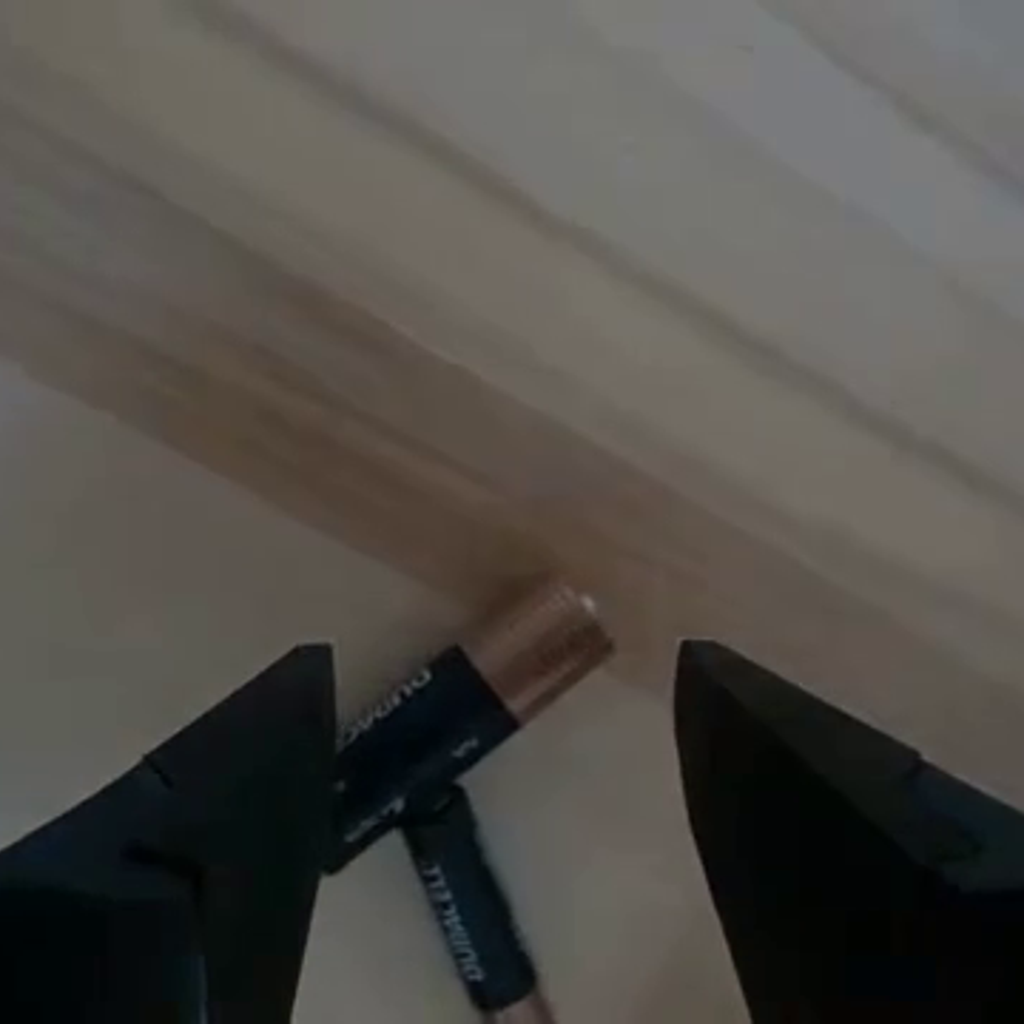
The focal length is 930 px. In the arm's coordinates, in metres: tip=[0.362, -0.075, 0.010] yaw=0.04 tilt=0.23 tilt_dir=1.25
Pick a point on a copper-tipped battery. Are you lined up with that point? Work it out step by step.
Copper-tipped battery: pixel (493, 681)
Spot straight below the gripper: (472, 651)
Gap right in the picture ≈ 0.003 m
Gap up in the picture ≈ -0.003 m
Picture right, in the arm's axes = (cos(yaw), sin(yaw)) = (cos(0.04), sin(0.04)) = (0.999, 0.040)
Picture up, in the arm's axes = (-sin(yaw), cos(yaw)) = (-0.040, 0.999)
Move = gap right × picture right + gap up × picture up = 0.003 × (0.999, 0.040) + (-0.003) × (-0.040, 0.999) = (0.003, -0.003) m
Goal = tip + move = (0.362, -0.075) + (0.003, -0.003) = (0.365, -0.078) m
Length of the move = √(0.003² + (-0.003)²) = 0.004 m
Lined up (within 0.02 m)? 0.004 < 0.02, so yes
